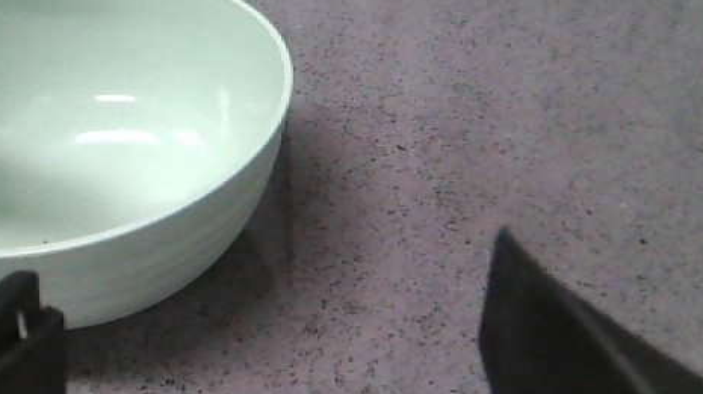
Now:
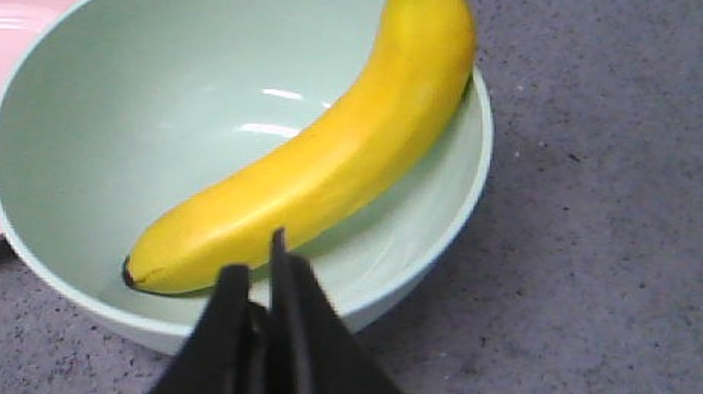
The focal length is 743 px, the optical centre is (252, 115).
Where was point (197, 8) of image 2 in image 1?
[36, 28]
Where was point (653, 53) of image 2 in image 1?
[466, 66]
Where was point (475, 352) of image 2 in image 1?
[316, 313]
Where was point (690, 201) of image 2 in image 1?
[504, 172]
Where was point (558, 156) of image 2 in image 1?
[387, 148]
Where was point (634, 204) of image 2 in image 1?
[456, 179]
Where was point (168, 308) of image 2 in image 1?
hidden
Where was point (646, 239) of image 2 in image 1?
[468, 205]
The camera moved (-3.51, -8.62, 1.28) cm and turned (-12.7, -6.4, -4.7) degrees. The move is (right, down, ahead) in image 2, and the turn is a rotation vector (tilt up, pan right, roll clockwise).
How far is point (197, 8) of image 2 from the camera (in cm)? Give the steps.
Match in image 1: (36, 28)
Lens distortion: small
Corrected for the turn = (36, 28) rotated by (12.7, 6.4, 4.7) degrees = (129, -157)
Disparity in y = -157 − 8 = -165 px
Pixels from centre = -157 − 115 = -272 px
Depth = (focal length × move down − pixels from centre × move ahead) ÷ disparity = (743 × (-8.62) − (-272) × 1.28) ÷ (-165) = (-6404.66 − (-348.16)) ÷ (-165) = -6056.5 ÷ (-165) = 36.7 cm
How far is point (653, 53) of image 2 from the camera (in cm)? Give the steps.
Match in image 1: (466, 66)
Lens distortion: small
Corrected for the turn = (466, 66) rotated by (12.7, 6.4, 4.7) degrees = (581, -87)
Disparity in y = -87 − 53 = -140 px
Pixels from centre = -87 − 115 = -202 px
Depth = (focal length × move down − pixels from centre × move ahead) ÷ disparity = (743 × (-8.62) − (-202) × 1.28) ÷ (-140) = (-6404.66 − (-258.56)) ÷ (-140) = -6146.1 ÷ (-140) = 43.9 cm
